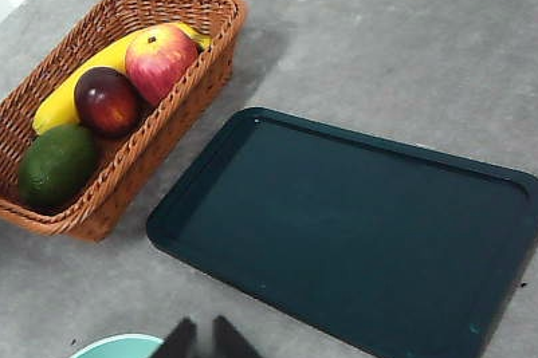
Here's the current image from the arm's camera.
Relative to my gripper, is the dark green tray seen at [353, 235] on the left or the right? Right
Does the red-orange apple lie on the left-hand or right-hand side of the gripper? Left
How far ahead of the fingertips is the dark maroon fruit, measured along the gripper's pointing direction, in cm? 43.3 cm
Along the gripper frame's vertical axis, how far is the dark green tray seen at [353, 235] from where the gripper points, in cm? 11.2 cm down
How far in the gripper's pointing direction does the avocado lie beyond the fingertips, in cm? 38.6 cm
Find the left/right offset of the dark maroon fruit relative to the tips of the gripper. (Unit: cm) 8.5 cm left
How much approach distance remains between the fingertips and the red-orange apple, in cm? 43.9 cm
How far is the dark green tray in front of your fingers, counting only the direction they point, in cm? 28.7 cm
